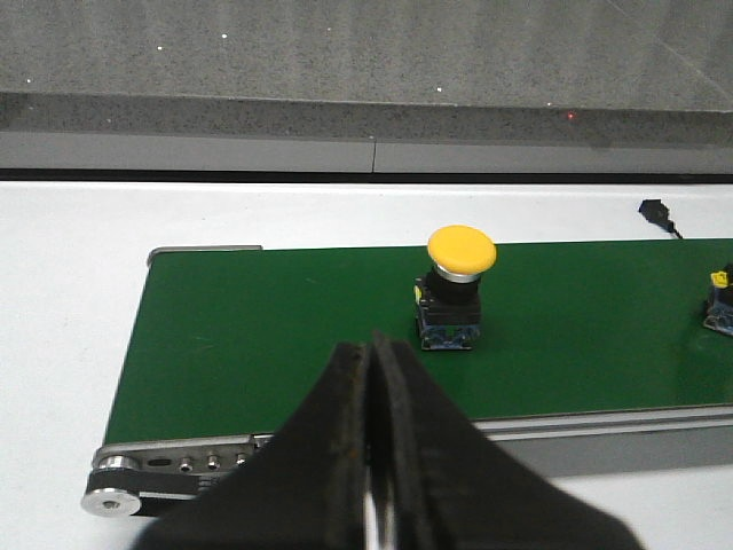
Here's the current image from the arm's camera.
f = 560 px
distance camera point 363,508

7.2cm.

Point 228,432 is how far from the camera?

That's 30.1cm.

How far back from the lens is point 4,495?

Depth: 33.6cm.

